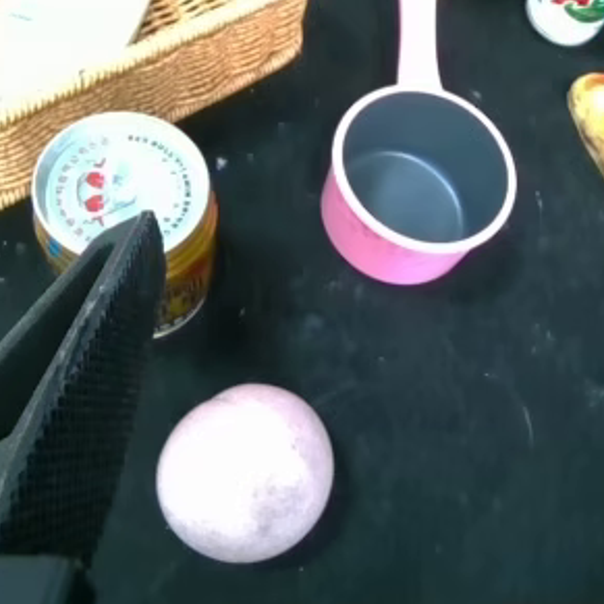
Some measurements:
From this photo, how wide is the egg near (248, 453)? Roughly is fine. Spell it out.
seven centimetres

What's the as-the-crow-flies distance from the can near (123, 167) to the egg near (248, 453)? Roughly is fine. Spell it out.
eleven centimetres

